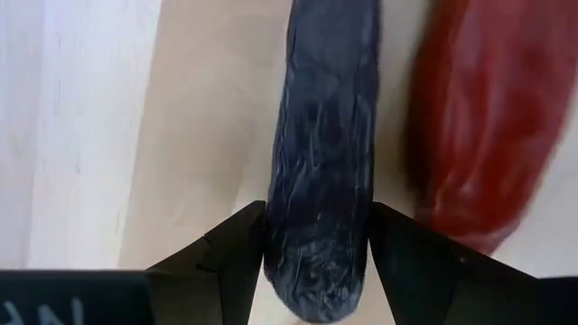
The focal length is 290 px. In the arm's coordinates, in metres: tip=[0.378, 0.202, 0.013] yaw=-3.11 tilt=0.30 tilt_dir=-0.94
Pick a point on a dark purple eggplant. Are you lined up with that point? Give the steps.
Dark purple eggplant: at (316, 134)
Where the gripper would land: (318, 214)
Offset right in the picture ≈ 0.000 m
Offset up in the picture ≈ 0.030 m
Picture right, in the arm's axes = (cos(yaw), sin(yaw)) = (cos(-3.11), sin(-3.11)) = (-1.000, -0.032)
Picture up, in the arm's axes = (-sin(yaw), cos(yaw)) = (0.032, -1.000)
Move = offset right × picture right + offset up × picture up = 0.000 × (-1.000, -0.032) + 0.030 × (0.032, -1.000) = (0.001, -0.030) m
Target = tip + move = (0.378, 0.202) + (0.001, -0.030) = (0.379, 0.172) m
Distance to move = √(0.001² + (-0.030)²) = 0.030 m
Lined up (within 0.02 m)? 0.030 ≥ 0.02, so no
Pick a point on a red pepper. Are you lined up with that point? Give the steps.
Red pepper: at (488, 134)
Where the gripper would land: (318, 214)
Offset right in the picture ≈ 0.057 m
Offset up in the picture ≈ 0.029 m
Picture right, in the arm's axes = (cos(yaw), sin(yaw)) = (cos(-3.11), sin(-3.11)) = (-1.000, -0.032)
Picture up, in the arm's axes = (-sin(yaw), cos(yaw)) = (0.032, -1.000)
Move = offset right × picture right + offset up × picture up = 0.057 × (-1.000, -0.032) + 0.029 × (0.032, -1.000) = (-0.056, -0.031) m
Target = tip + move = (0.378, 0.202) + (-0.056, -0.031) = (0.322, 0.171) m
Distance to move = √((-0.056)² + (-0.031)²) = 0.064 m
Lined up (within 0.02 m)? 0.064 ≥ 0.02, so no
